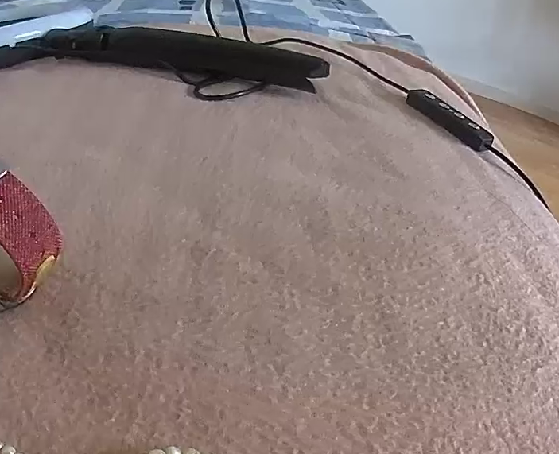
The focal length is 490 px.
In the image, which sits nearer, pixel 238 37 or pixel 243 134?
pixel 243 134

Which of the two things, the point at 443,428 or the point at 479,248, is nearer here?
the point at 443,428

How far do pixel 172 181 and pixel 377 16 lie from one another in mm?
673

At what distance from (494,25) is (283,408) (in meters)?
1.71

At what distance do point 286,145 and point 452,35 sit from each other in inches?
59.24

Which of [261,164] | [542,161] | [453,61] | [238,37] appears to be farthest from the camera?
[453,61]

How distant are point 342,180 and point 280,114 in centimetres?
8.1

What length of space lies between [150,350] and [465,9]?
166.3cm

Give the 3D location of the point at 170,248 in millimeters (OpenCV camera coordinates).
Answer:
(-41, 8, 182)

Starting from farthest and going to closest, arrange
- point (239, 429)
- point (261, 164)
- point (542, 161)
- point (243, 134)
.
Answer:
point (542, 161) > point (243, 134) > point (261, 164) > point (239, 429)

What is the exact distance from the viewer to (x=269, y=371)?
0.14 meters

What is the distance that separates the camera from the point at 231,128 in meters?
0.28

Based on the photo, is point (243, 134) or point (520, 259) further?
point (243, 134)

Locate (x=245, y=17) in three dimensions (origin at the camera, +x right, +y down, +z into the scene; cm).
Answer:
(-2.7, -26.3, 57.0)

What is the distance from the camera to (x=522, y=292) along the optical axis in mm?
200

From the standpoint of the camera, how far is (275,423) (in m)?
0.13

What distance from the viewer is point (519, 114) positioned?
1570 millimetres

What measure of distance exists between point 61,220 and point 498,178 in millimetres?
251

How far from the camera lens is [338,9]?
765mm

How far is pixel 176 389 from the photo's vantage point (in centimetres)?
13.2

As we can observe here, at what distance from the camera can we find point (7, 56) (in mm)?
358

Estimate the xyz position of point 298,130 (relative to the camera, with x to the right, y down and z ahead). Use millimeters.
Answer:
(13, -57, 284)

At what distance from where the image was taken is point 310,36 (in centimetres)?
46.6
